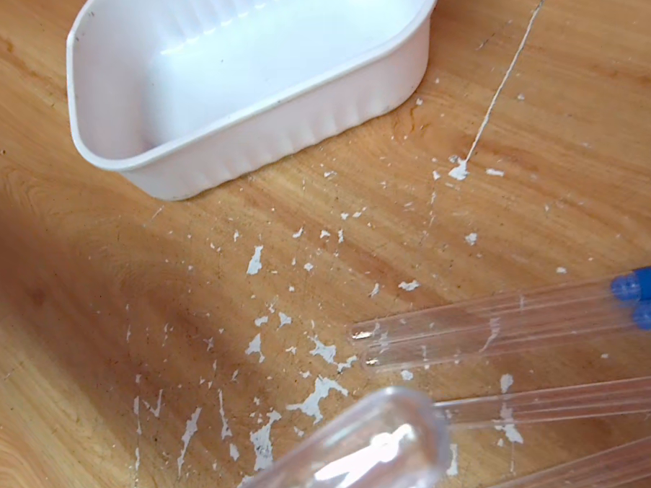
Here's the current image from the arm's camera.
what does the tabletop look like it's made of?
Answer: Wood or wood-look laminate
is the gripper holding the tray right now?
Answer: No, tray's just sitting on the table
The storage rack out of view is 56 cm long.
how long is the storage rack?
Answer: 56 cm
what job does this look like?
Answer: Probably picking up the clear tubes and putting them in the tray.
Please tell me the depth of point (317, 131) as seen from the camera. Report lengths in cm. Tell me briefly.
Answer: Point (317, 131) sits about 32.8 centimetres away.
